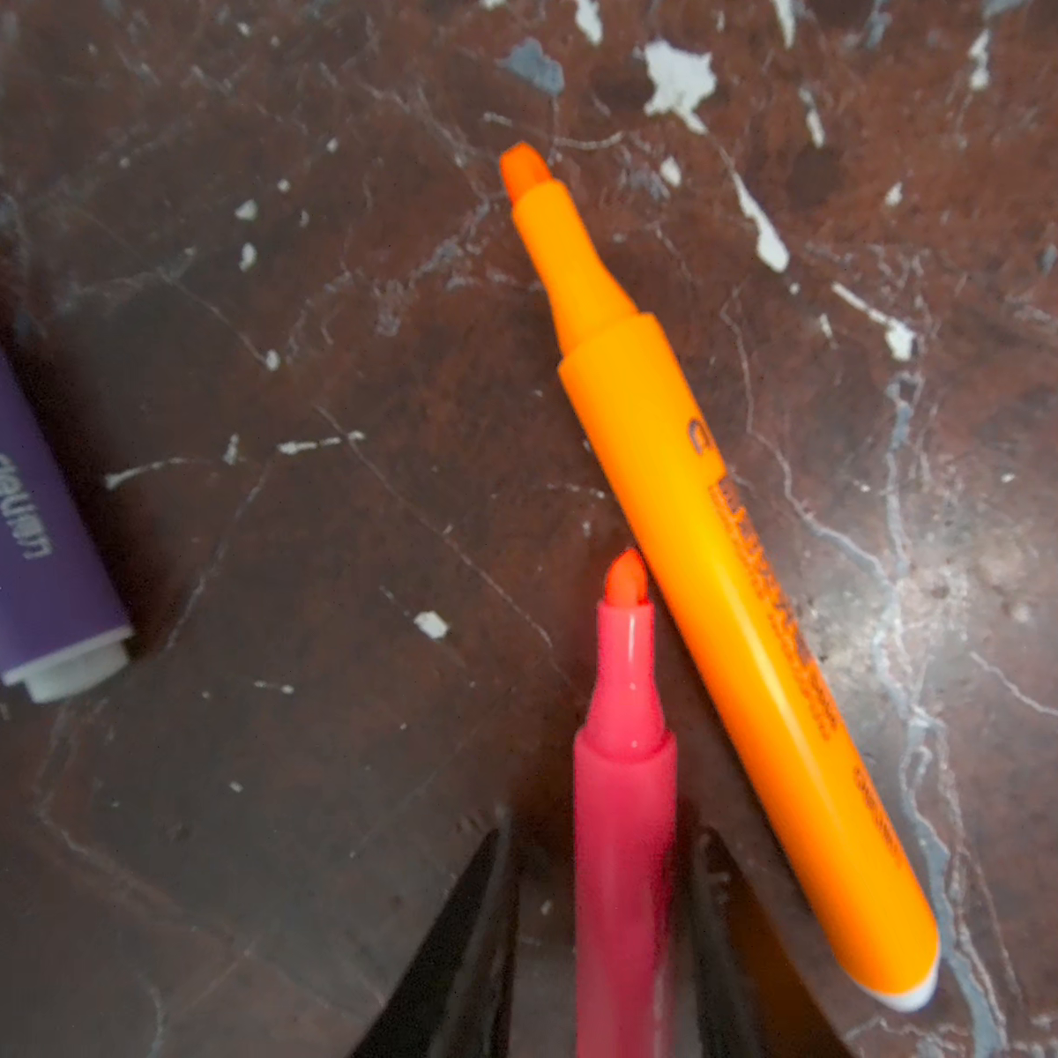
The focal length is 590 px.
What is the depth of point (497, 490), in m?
0.092
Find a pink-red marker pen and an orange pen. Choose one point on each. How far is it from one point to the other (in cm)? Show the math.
Pink-red marker pen: at (625, 743), depth ≈ 7.9 cm
Orange pen: at (648, 435), depth ≈ 7.8 cm
Difference across the image ≈ 3.9 cm
Depth difference = 7.9 − 7.8 = 0.1 cm
Total distance = √(difference across the image² + depth difference²) = √(3.9² + 0.1²) = 3.9 cm
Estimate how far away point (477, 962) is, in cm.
7.0
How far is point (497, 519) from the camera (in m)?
0.092
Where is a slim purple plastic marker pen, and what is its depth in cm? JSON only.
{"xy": [14, 604], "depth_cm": 8.5}
